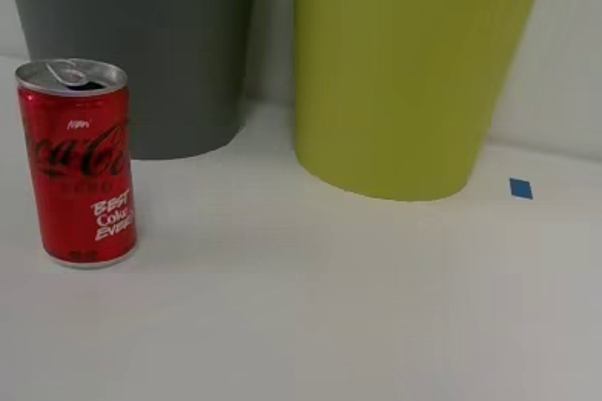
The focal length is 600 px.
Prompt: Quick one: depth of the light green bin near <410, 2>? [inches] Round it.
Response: Approximately 15 in.

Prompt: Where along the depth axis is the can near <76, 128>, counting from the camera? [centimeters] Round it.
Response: 30 cm, roughly.

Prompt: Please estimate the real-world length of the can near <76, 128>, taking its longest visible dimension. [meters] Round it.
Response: My estimate is 0.11 m.

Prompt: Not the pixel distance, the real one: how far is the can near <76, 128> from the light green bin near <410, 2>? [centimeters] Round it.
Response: Close to 22 cm.

